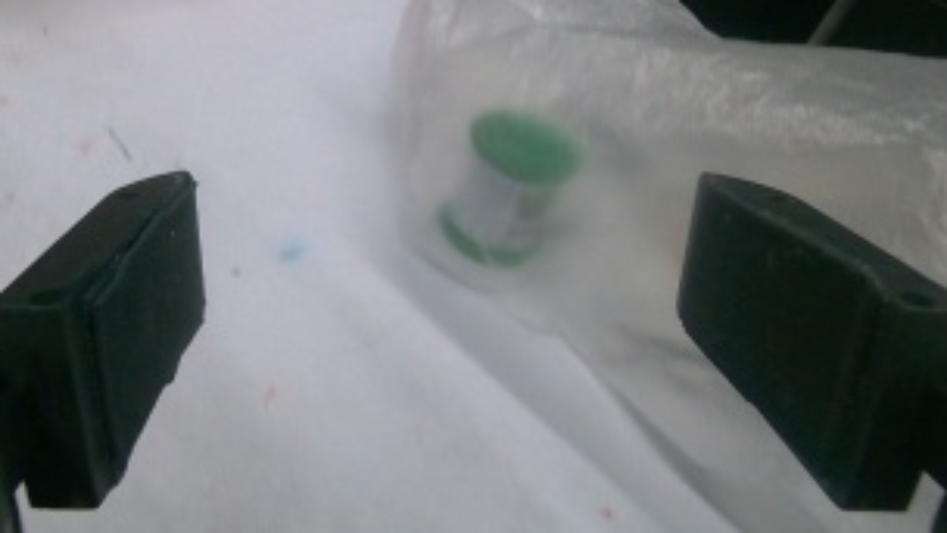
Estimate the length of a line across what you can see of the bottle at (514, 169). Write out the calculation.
Real size: about 5.3 cm
Edges: (482, 260), (533, 119)
Apparent size = sqrt((533 - 482)^2 + (260 - 119)^2) = 150 px
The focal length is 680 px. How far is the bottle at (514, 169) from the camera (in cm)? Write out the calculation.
Depth = focal length * real size / apparent size = 680 * 5.3 / 150 = 24.0 cm
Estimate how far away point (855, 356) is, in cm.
7.1
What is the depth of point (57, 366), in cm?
6.6
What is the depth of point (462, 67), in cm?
25.1
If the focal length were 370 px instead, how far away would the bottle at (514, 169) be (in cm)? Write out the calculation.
Depth = focal length * real size / apparent size = 370 * 5.3 / 150 = 13.1 cm
